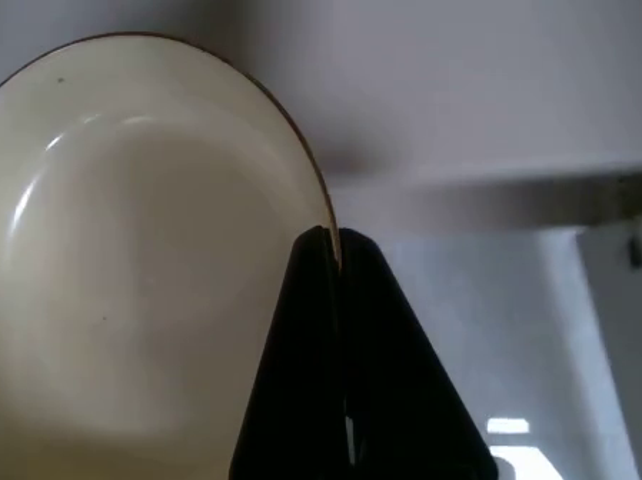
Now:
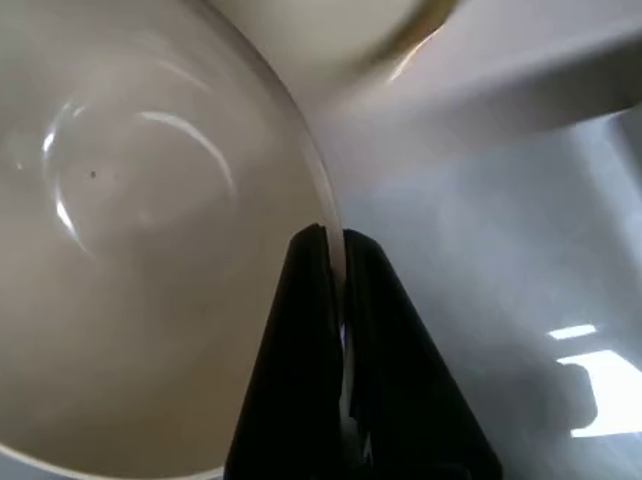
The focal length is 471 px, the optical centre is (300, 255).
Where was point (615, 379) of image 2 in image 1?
out of view
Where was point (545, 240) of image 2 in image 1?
[496, 333]
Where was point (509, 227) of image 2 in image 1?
[465, 313]
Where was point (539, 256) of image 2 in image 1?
[488, 347]
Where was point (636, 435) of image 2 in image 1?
out of view
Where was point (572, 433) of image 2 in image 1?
out of view
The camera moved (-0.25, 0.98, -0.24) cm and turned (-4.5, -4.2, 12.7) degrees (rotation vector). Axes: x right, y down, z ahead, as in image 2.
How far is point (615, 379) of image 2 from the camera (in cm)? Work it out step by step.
Match in image 1: out of view, so can't triangulate
Depth ≈ 56.0 cm
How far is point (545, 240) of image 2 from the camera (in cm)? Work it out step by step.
Match in image 1: (496, 333)
Lens distortion: small
With the camera's turn undone = (496, 333) rotated by (4.5, 4.2, -12.7) degrees = (545, 248)
Parallax in y = 248 − 240 = 8 px, too small to triangulate
Depth ≈ 56.5 cm
